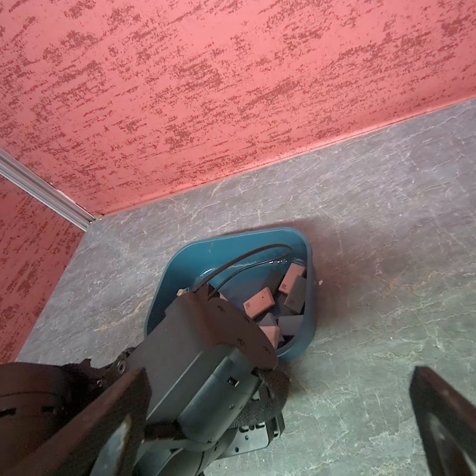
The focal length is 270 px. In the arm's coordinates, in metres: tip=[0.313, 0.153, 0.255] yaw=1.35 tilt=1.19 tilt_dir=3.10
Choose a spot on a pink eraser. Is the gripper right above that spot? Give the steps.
Pink eraser: pixel (295, 271)
Going straight down, the gripper lands at: (376, 440)
Error right in the picture ≈ -0.074 m
Error up in the picture ≈ 0.189 m
Picture right, in the arm's axes = (cos(yaw), sin(yaw)) = (cos(1.35), sin(1.35)) = (0.219, 0.976)
Picture up, in the arm's axes = (-sin(yaw), cos(yaw)) = (-0.976, 0.219)
Move = error right * picture right + error up * picture up = -0.074 * (0.219, 0.976) + 0.189 * (-0.976, 0.219) = (-0.201, -0.031) m
Target = tip + move = (0.313, 0.153) + (-0.201, -0.031) = (0.112, 0.122) m
Length of the move = sqrt((-0.201)^2 + (-0.031)^2) = 0.203 m
Lined up (within 0.02 m)? 0.203 >= 0.02, so no
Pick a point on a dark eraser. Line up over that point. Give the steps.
Dark eraser: pixel (295, 301)
Going straight down, the gripper lands at: (376, 440)
Error right in the picture ≈ -0.074 m
Error up in the picture ≈ 0.144 m
Picture right, in the arm's axes = (cos(yaw), sin(yaw)) = (cos(1.35), sin(1.35)) = (0.219, 0.976)
Picture up, in the arm's axes = (-sin(yaw), cos(yaw)) = (-0.976, 0.219)
Move = error right * picture right + error up * picture up = -0.074 * (0.219, 0.976) + 0.144 * (-0.976, 0.219) = (-0.157, -0.041) m
Target = tip + move = (0.313, 0.153) + (-0.157, -0.041) = (0.156, 0.112) m
Length of the move = sqrt((-0.157)^2 + (-0.041)^2) = 0.162 m
Lined up before the move (within 0.02 m)? 0.162 >= 0.02, so no
